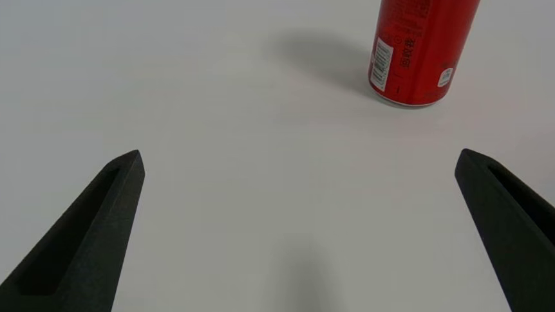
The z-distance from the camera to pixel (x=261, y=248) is 20.3 centimeters.
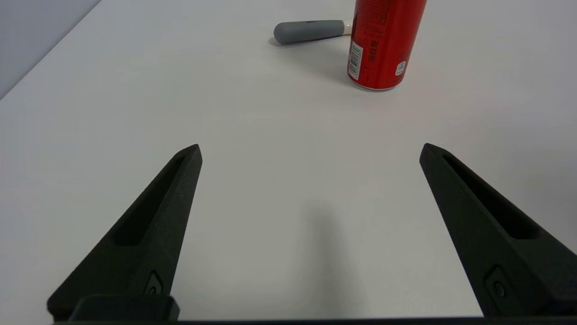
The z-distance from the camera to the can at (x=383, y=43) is 24.6 centimeters.
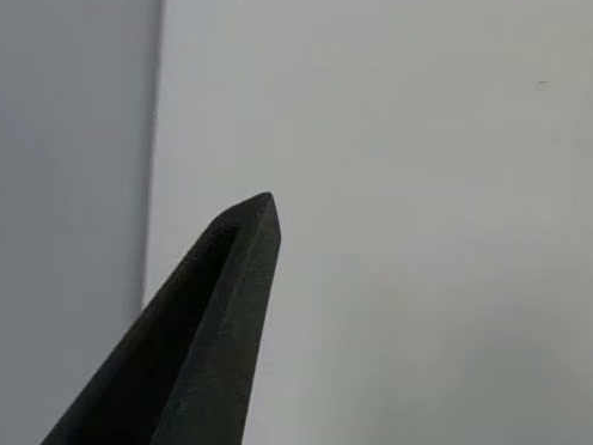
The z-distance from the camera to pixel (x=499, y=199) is 23.4 centimeters.
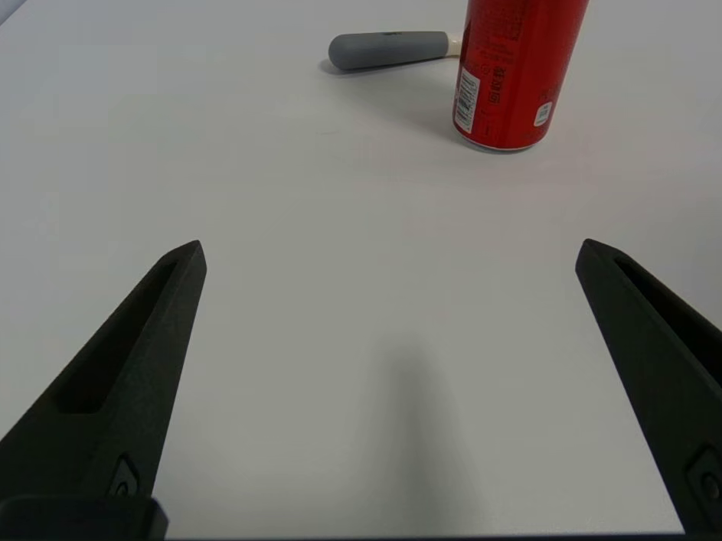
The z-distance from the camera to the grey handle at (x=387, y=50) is 33.8 centimeters.
